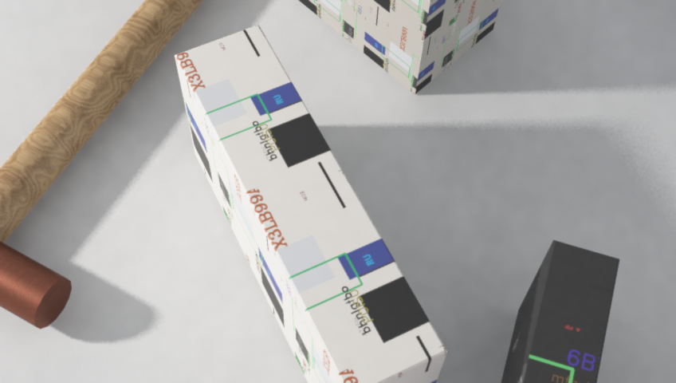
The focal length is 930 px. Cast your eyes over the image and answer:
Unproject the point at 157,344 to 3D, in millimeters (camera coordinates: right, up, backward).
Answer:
(-87, -73, -447)

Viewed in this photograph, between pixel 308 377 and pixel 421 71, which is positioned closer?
pixel 308 377

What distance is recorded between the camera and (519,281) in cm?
46.8

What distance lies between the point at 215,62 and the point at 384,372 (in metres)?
0.163

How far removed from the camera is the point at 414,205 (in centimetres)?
48.8

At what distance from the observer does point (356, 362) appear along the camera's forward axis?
35.4cm

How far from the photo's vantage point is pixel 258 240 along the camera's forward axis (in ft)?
1.336

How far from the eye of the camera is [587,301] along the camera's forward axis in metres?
0.378

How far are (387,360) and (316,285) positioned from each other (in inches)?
1.63

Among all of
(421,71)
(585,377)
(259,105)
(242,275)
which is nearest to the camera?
(585,377)

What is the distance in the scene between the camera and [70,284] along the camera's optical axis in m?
0.449

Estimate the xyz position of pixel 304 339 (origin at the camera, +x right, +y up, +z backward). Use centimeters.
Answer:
(-1.4, -6.3, -39.5)

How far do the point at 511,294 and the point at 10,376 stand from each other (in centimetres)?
24.4

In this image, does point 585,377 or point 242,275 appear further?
point 242,275

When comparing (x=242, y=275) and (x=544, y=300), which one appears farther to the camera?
(x=242, y=275)

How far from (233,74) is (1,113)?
16.4 cm

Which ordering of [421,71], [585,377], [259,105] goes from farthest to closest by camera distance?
[421,71]
[259,105]
[585,377]

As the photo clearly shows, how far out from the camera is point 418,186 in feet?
1.619

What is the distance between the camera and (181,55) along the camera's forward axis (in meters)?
0.425

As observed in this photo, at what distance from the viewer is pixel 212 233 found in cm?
47.7

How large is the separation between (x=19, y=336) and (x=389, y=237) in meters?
0.188

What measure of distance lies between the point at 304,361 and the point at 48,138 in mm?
175

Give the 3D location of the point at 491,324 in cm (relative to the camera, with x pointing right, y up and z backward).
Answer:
(7.5, -6.5, -45.6)
